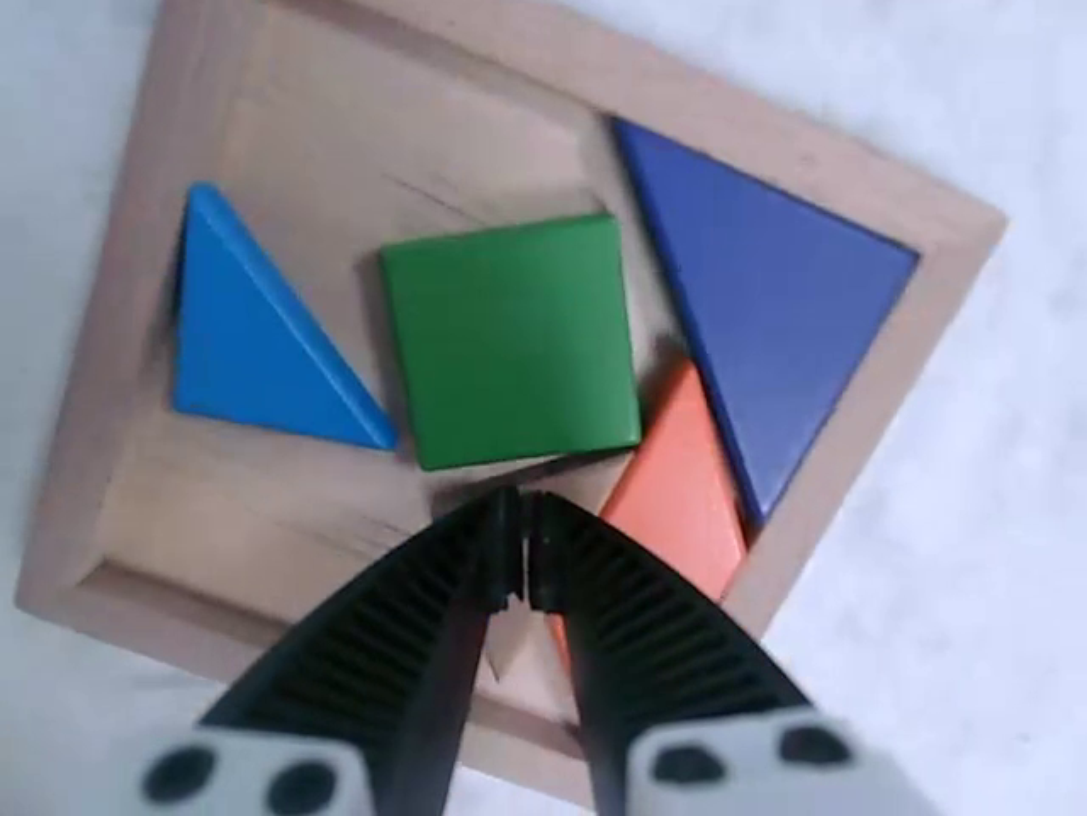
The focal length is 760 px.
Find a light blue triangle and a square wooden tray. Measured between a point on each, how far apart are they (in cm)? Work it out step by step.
Light blue triangle: pixel (255, 339), depth ≈ 11.5 cm
Square wooden tray: pixel (138, 427), depth ≈ 12.5 cm
Offset in the image plane ≈ 2.7 cm
Depth offset = 12.5 − 11.5 = 1.0 cm
Total distance = √(offset in the image plane² + depth offset²) = √(2.7² + 1.0²) = 2.9 cm
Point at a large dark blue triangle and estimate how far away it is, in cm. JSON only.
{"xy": [765, 291], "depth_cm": 11.0}
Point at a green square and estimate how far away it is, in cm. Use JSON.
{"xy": [510, 339], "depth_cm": 11.3}
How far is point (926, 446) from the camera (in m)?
0.126
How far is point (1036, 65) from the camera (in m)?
0.109
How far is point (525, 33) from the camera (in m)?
0.103
